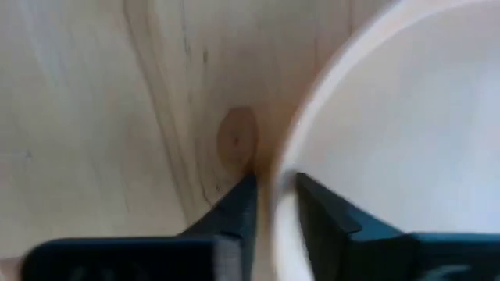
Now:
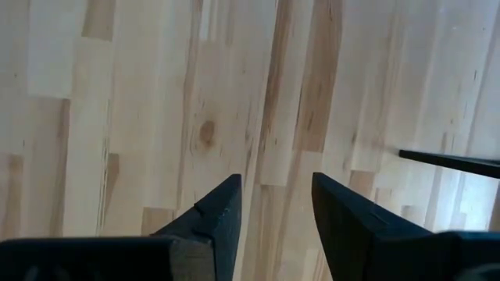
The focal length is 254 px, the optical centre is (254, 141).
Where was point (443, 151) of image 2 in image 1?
out of view
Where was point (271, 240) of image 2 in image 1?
out of view
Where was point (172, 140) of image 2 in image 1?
[138, 185]
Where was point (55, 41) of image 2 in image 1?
out of view
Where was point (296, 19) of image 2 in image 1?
out of view
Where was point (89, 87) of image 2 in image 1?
out of view
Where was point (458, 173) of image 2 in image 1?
out of view
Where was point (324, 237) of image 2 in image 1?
on the gripper
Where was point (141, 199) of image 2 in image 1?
out of view
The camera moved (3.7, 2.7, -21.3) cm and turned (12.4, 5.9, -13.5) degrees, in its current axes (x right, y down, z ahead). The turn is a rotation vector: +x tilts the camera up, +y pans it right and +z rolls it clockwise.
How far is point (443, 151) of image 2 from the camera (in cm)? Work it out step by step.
Match in image 1: out of view, so can't triangulate
Depth by eye ≈ 36.7 cm
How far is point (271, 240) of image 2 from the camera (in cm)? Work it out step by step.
Match in image 1: out of view, so can't triangulate
Depth by eye ≈ 34.1 cm
